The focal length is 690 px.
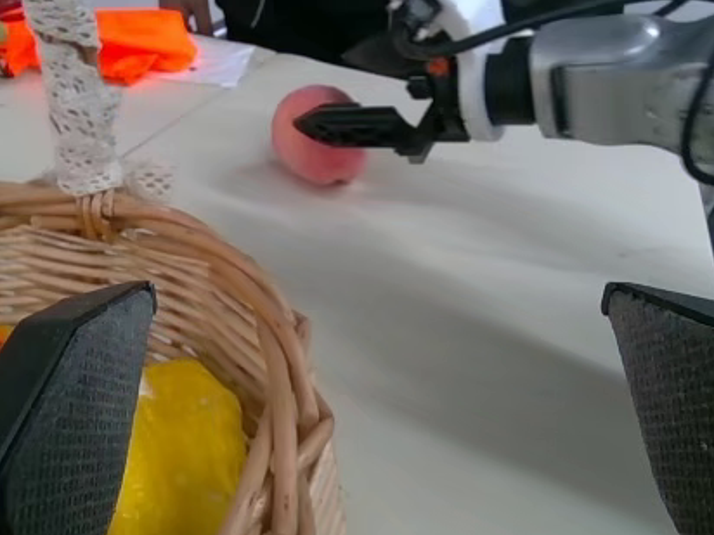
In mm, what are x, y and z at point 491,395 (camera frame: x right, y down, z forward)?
(60, 58, 314)

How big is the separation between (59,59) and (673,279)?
1.161 ft

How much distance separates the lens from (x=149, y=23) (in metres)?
0.688

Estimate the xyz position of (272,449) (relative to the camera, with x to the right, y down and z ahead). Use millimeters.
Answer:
(-16, 34, 129)

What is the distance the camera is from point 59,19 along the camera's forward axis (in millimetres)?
191

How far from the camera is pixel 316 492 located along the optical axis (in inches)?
5.15

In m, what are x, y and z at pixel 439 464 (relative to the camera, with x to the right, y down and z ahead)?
(0.033, 0.079, 0.278)

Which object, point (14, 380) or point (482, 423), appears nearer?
point (14, 380)

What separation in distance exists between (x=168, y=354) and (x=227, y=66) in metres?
0.524

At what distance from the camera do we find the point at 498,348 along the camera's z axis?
1.116 feet

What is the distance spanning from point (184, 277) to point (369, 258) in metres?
0.189

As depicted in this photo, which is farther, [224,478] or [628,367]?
[224,478]

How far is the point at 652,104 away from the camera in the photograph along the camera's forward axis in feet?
1.060

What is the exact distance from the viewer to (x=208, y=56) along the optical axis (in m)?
0.723

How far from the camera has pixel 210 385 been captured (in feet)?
0.691

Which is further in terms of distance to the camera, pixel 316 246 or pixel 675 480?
pixel 316 246

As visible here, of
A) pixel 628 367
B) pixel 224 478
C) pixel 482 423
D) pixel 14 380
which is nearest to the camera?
pixel 14 380

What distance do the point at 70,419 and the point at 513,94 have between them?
334 millimetres

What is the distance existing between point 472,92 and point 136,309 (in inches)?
12.02

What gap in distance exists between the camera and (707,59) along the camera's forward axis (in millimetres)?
298

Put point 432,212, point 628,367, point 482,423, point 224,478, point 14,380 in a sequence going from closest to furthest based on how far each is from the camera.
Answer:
point 14,380, point 628,367, point 224,478, point 482,423, point 432,212

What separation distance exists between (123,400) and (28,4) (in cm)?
14.7

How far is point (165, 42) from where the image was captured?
66.4cm
